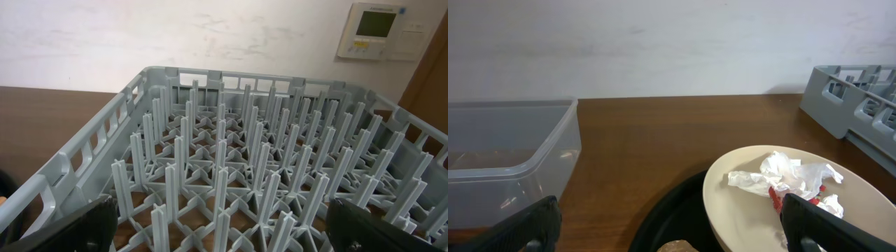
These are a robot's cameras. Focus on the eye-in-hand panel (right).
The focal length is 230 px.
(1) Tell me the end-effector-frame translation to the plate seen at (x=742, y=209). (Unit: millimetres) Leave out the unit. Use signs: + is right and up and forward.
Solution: 90, -152, 145
